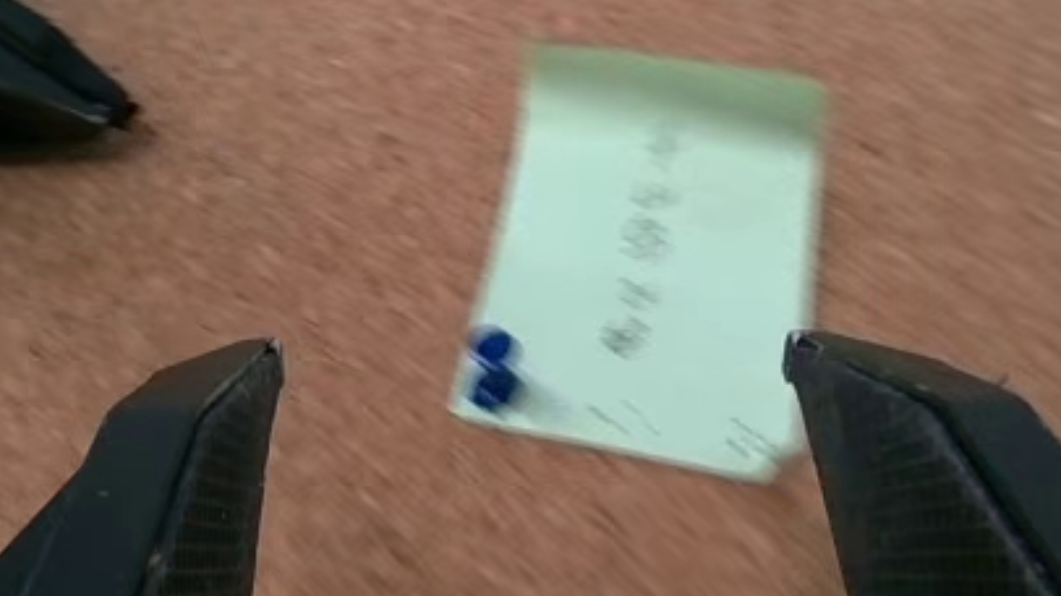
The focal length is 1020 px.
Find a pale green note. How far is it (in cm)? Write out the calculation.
Pixel: (646, 278)
Opposite edges: (502, 221), (811, 286)
Apparent size = √((811 - 502)² + (286 - 221)²) = 316 px
True size ≈ 5.7 cm
Distance from the camera = focal length × true size / apparent size = 1020 × 5.7 / 316 = 18.4 cm
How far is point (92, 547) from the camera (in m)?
0.067
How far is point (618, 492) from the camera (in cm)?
16.1
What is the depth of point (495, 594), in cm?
15.1
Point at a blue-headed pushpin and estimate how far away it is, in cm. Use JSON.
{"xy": [495, 382], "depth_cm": 16.8}
